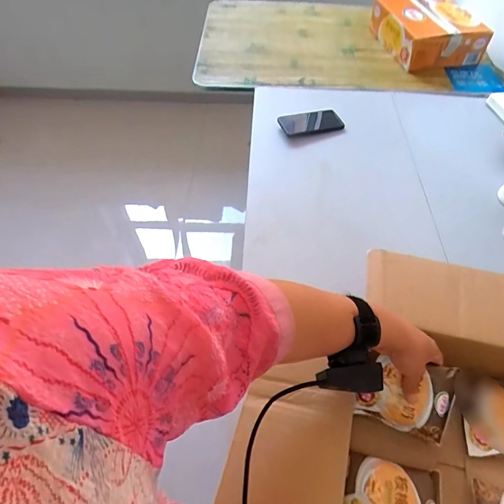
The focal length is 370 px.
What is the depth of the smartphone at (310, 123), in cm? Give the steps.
Edge pixels: (280, 127), (340, 118)
Physical span across the view ≈ 15.4 cm
Apparent span = √((340 - 280)² + (127 - 118)²) = 61 px
Depth = focal length · physical span / apparent span = 370 · 15.4 / 61 = 93.4 cm
